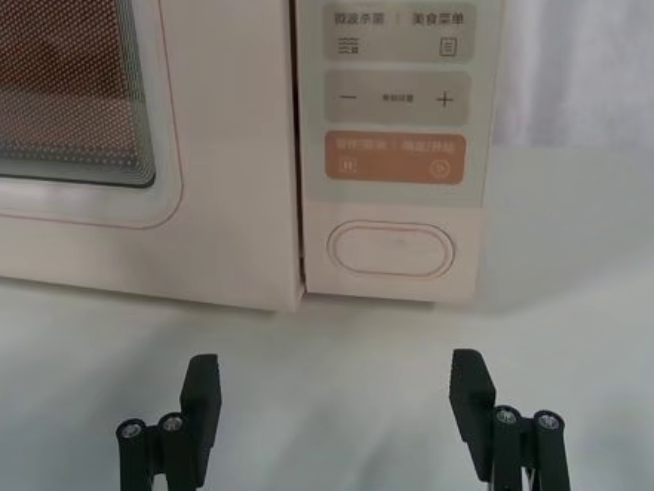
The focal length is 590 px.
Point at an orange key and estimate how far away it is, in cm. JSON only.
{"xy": [396, 157], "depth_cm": 24.8}
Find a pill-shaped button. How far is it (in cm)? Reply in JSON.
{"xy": [390, 252], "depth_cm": 26.9}
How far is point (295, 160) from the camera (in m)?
0.263
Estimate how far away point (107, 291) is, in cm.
31.3
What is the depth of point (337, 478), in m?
0.211
